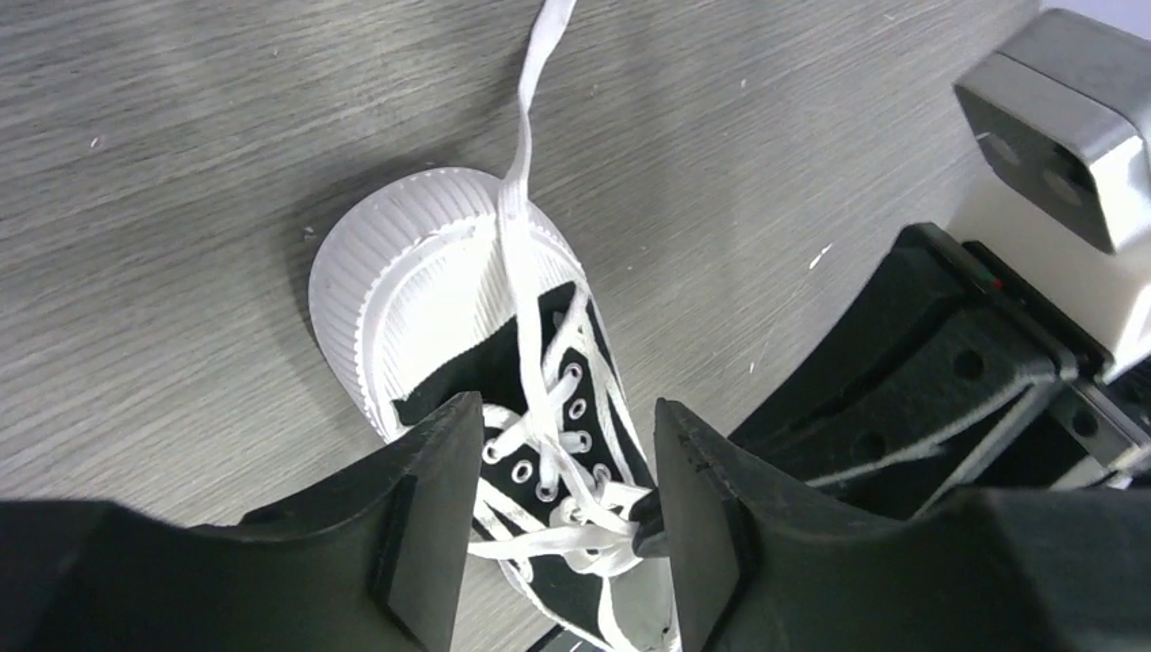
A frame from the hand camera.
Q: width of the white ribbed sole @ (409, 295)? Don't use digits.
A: Seventy-three millimetres
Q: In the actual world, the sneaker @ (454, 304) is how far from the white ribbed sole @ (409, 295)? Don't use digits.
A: Fifteen millimetres
